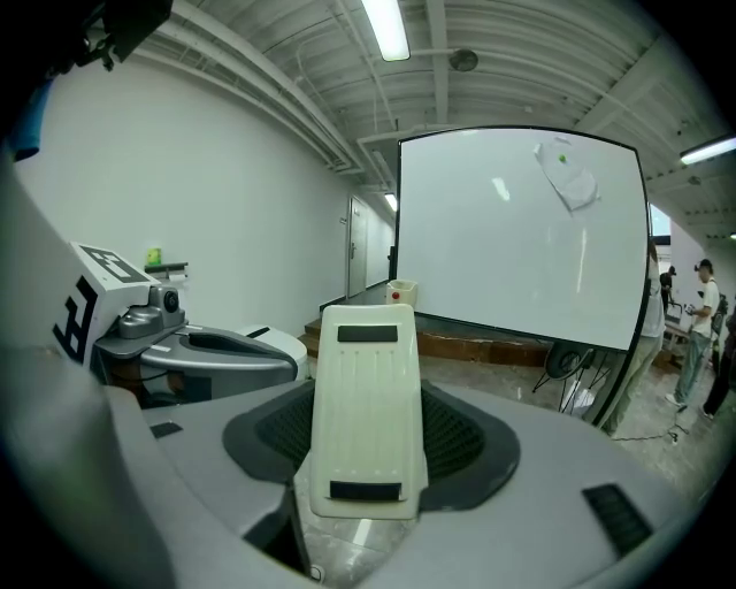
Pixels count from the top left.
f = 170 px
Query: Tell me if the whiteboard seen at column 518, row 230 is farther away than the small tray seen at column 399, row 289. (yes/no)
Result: No
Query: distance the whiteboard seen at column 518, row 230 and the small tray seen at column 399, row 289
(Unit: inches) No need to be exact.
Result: 23 inches
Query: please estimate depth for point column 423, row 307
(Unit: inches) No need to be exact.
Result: 32 inches
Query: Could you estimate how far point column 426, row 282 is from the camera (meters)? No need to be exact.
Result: 0.80 meters
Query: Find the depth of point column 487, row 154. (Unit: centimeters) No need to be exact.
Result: 54 centimeters
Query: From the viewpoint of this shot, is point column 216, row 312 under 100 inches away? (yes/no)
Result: Yes
